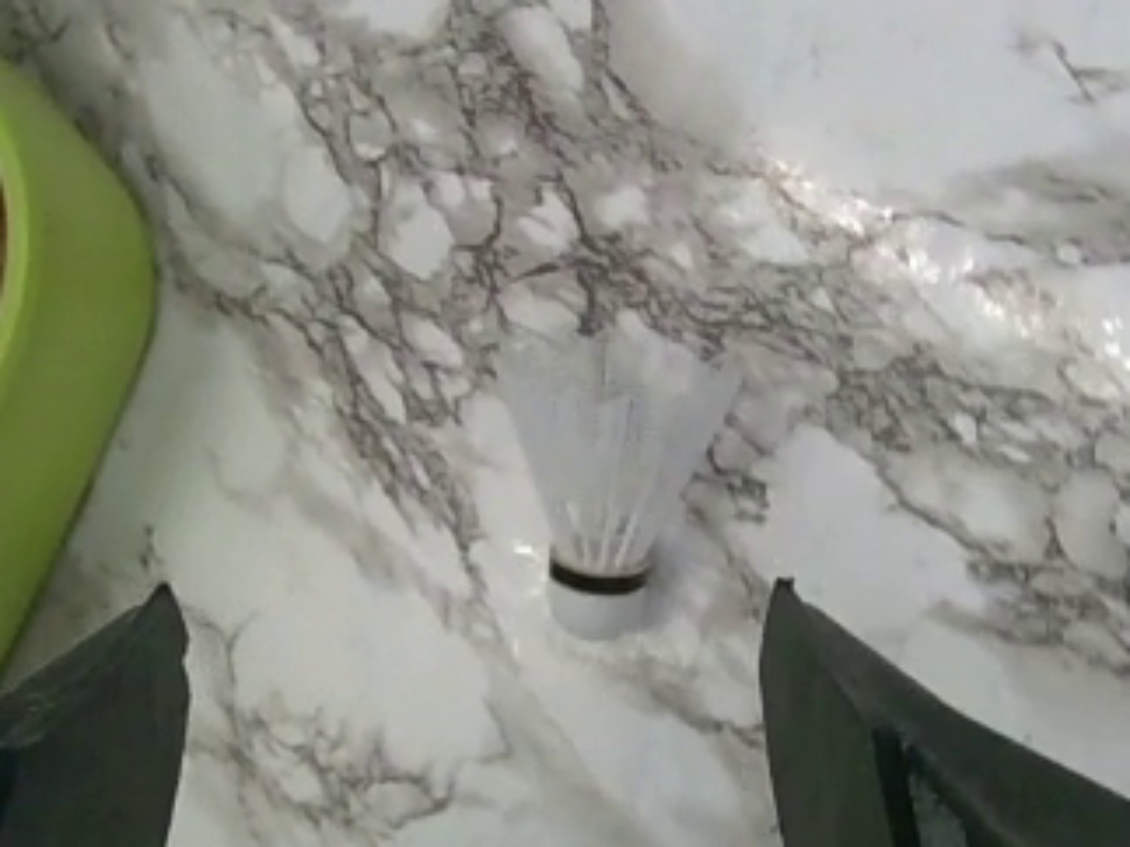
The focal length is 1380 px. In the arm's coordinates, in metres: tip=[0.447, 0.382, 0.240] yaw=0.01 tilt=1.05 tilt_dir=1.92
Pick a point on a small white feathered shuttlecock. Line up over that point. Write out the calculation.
Small white feathered shuttlecock: pixel (624, 407)
Going straight down, the gripper lands at: (956, 587)
Error right in the image ≈ -0.087 m
Error up in the image ≈ 0.050 m
Image right, in the arm's axes = (cos(yaw), sin(yaw)) = (cos(0.01), sin(0.01)) = (1.000, 0.010)
Image up, in the arm's axes = (-sin(yaw), cos(yaw)) = (-0.010, 1.000)
Move = error right · image right + error up · image up = -0.087 · (1.000, 0.010) + 0.050 · (-0.010, 1.000) = (-0.087, 0.049) m
Target = tip + move = (0.447, 0.382) + (-0.087, 0.049) = (0.360, 0.431) m
Distance to move = √((-0.087)² + 0.049²) = 0.100 m
Lined up before moving (within 0.02 m)? 0.100 ≥ 0.02, so no
